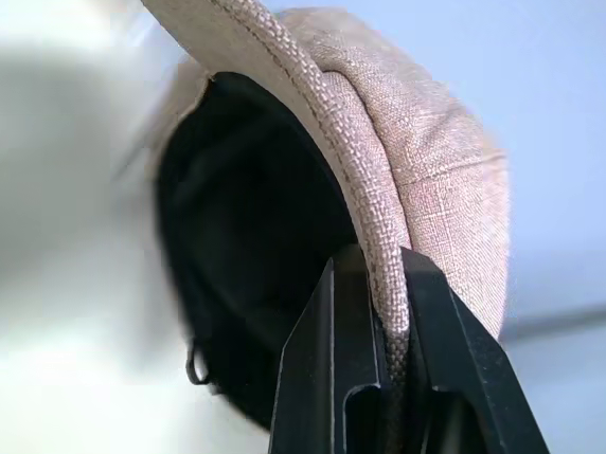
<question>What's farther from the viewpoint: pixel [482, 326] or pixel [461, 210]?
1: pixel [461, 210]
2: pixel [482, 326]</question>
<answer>1</answer>
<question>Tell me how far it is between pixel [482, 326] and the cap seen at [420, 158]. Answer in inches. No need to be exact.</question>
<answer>2 in.</answer>
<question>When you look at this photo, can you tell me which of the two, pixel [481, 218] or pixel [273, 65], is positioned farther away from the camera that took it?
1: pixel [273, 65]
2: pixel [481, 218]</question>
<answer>2</answer>
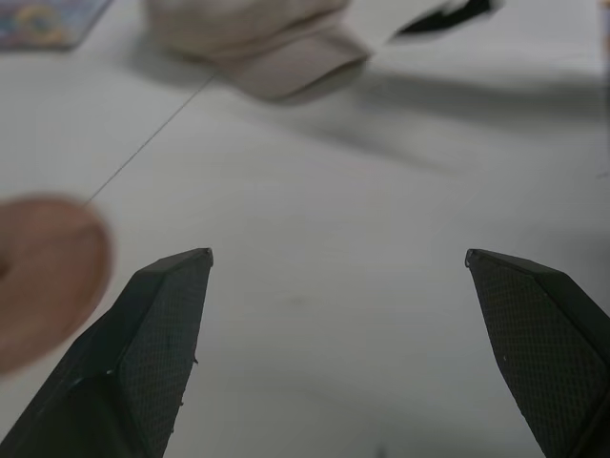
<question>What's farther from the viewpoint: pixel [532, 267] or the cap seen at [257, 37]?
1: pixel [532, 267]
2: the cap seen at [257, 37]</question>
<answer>2</answer>
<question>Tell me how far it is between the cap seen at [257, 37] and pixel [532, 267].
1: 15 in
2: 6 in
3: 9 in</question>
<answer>1</answer>
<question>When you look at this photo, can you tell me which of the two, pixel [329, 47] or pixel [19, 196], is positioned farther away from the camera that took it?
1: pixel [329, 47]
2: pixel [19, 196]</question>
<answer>1</answer>
